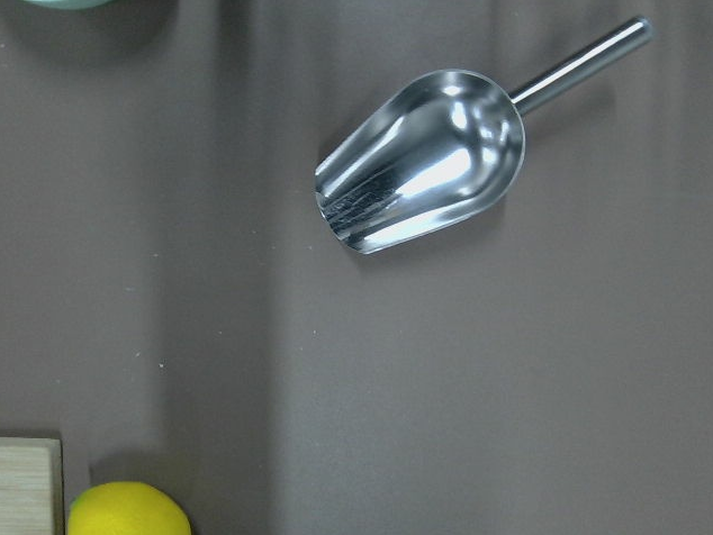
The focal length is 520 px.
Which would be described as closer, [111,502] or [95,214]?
[111,502]

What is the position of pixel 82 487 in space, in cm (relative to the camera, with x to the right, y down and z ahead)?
(-21.0, 16.9, 39.7)

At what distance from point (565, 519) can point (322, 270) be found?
0.876 feet

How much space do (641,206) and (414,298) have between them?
0.18 metres

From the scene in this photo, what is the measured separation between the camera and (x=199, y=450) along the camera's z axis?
39.5 centimetres

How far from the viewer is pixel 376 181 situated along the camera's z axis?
35.6 centimetres

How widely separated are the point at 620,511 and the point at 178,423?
1.130ft

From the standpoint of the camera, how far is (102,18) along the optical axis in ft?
1.22

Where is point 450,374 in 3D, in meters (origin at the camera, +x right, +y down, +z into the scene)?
(0.070, 0.081, 0.390)

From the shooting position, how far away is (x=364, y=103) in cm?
37.7

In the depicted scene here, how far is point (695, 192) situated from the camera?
14.94 inches

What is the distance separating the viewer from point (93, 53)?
1.228 ft

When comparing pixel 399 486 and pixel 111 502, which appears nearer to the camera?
pixel 111 502

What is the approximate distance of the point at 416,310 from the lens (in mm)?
387

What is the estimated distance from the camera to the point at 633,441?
0.39 metres

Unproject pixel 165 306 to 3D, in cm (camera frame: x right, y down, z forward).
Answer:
(-14.2, 2.9, 38.7)

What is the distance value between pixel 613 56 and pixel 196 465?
40.7cm

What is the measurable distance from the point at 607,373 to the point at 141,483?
35.6cm

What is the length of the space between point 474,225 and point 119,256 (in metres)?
0.26

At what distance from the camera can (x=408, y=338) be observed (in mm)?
388
